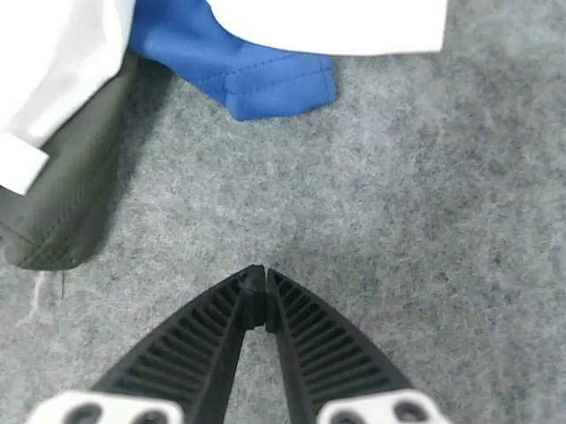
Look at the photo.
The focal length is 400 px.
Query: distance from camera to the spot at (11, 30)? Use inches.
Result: 4.6
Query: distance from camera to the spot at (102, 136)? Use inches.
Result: 5.1
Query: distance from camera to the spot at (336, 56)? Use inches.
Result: 5.7
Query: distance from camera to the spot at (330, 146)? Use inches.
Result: 5.6
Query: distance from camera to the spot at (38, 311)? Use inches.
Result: 5.3
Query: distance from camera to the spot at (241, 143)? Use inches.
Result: 5.6
